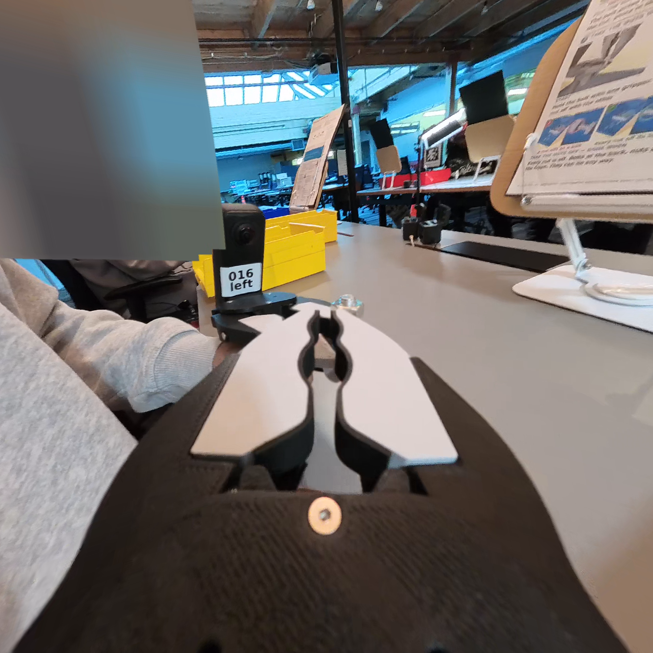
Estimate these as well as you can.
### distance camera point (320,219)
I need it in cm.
Around 98.8 cm.

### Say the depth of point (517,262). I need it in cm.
54.3 cm, roughly.

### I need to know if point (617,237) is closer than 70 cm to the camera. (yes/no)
No

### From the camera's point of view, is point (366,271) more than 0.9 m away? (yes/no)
No

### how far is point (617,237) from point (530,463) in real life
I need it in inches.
Just about 84.3 in.

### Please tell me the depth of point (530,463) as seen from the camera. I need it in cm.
Roughly 20.4 cm from the viewpoint.

